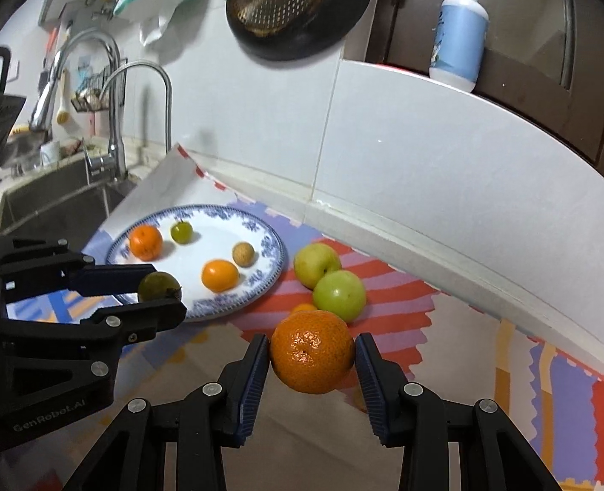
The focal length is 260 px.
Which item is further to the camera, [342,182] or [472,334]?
[342,182]

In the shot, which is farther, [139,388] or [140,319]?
[139,388]

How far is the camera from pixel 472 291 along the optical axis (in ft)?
0.90

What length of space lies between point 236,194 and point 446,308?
0.35 m

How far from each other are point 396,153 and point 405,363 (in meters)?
0.23

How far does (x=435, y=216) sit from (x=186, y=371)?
1.009ft

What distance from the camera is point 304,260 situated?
10.44 inches

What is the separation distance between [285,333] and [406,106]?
0.896 feet

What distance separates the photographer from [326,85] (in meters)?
0.29

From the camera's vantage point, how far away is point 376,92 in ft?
0.86

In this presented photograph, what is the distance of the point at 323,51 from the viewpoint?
0.27 meters

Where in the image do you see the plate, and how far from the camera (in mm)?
[266, 274], 274 mm

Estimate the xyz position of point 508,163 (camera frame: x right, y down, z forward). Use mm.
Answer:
(222, -96, 210)

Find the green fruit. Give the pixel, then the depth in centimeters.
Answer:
(159, 286), 13.0 centimeters

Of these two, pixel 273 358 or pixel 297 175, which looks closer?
pixel 273 358

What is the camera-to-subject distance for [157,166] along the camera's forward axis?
0.35m

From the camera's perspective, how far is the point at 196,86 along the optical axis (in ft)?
1.31

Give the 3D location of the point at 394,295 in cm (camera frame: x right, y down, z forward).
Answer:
(10.9, 5.8, 29.0)

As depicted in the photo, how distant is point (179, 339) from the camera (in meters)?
0.20
